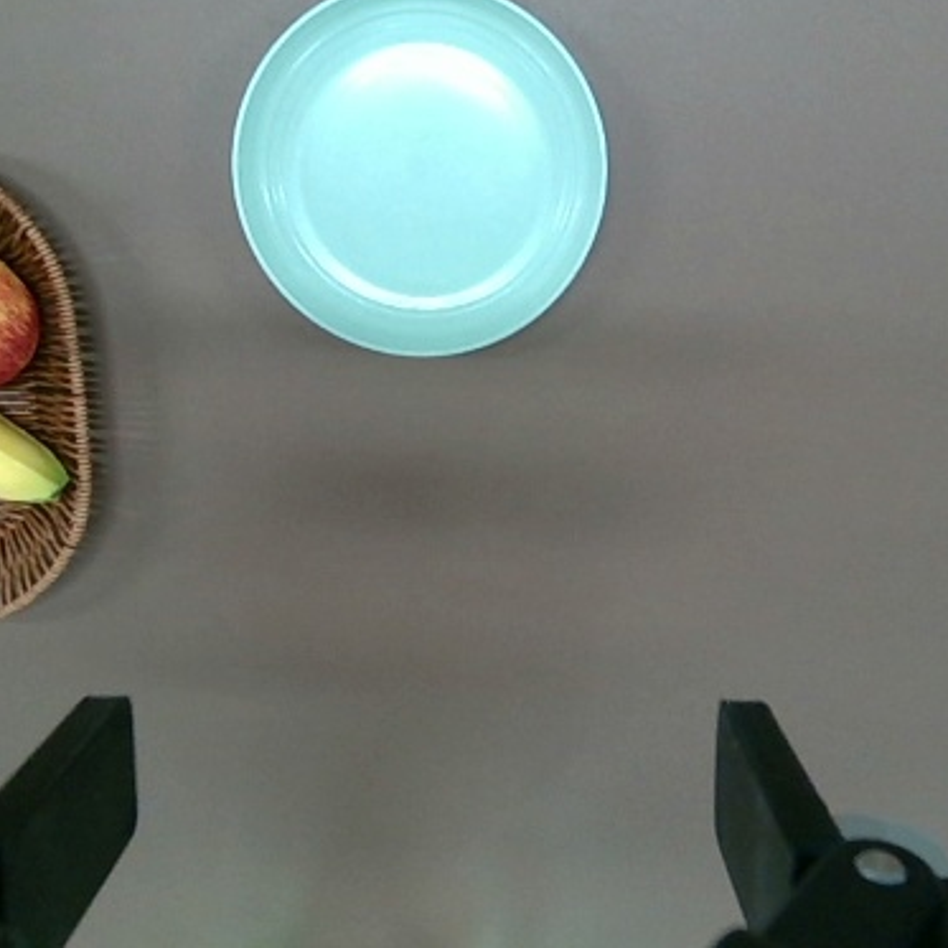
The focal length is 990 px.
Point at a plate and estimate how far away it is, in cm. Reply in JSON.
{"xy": [418, 128], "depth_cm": 53.4}
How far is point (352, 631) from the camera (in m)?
0.603
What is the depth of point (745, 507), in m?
0.588
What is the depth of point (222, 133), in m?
0.538
